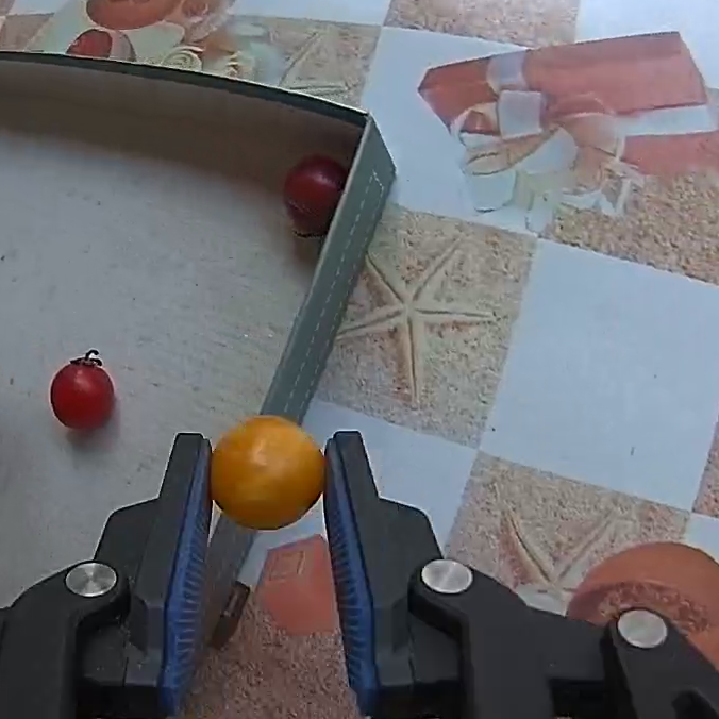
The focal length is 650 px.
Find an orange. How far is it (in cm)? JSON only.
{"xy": [265, 468], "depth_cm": 10.7}
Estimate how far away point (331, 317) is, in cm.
18.5
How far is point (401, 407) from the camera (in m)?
0.185
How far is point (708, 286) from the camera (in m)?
0.157
